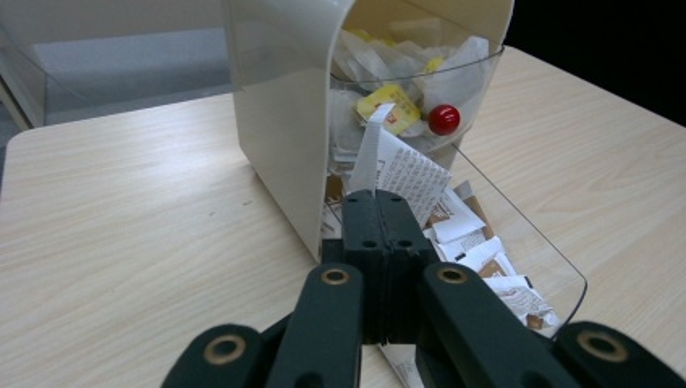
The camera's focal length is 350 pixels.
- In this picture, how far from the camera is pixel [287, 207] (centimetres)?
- It's roughly 28.2 centimetres from the lens.
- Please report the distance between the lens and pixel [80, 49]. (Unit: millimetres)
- 1813 millimetres.
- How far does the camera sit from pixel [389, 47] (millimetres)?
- That's 239 millimetres.
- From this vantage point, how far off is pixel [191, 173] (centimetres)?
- It's about 34.6 centimetres away.
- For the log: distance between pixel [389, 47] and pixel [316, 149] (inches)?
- 3.9 inches
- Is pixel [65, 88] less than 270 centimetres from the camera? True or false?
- True
